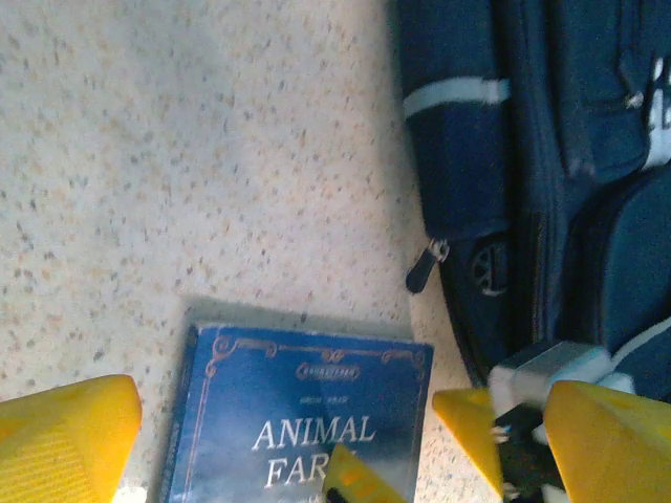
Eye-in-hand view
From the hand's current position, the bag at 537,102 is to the right.
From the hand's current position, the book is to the left.
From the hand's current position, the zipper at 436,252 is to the right.
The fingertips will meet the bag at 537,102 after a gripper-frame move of 101 mm to the right, 46 mm up and 158 mm forward.
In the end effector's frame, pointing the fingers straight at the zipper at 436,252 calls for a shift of 54 mm to the right and 35 mm down.
